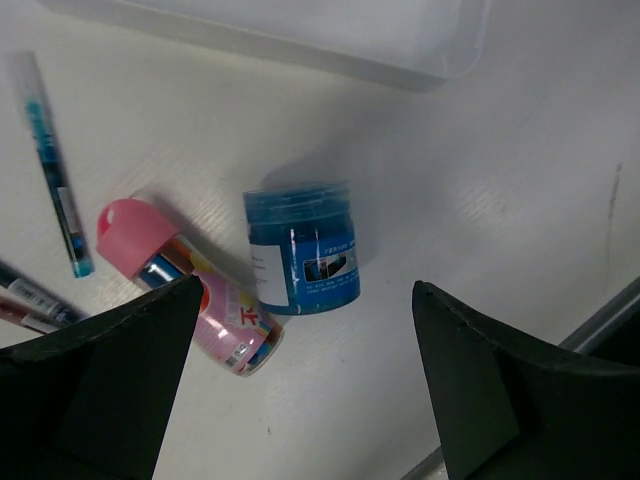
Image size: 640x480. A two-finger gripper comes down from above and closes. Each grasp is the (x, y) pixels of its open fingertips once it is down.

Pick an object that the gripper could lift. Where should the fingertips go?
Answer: [[233, 252], [369, 234]]

